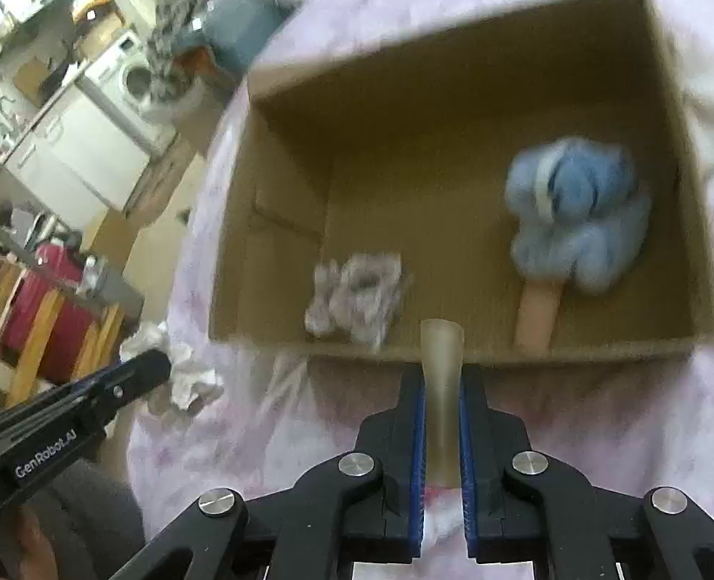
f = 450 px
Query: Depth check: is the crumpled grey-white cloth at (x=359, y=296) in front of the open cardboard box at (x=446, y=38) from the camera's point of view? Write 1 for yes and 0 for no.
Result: 0
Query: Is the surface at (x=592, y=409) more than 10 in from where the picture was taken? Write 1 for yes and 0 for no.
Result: 0
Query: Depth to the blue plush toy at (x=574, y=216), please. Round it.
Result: 8 in
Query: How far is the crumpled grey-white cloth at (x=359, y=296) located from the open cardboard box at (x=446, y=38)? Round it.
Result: 7 in
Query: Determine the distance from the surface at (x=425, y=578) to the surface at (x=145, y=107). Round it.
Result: 42 in
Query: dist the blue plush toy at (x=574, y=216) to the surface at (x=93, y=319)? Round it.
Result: 68 in
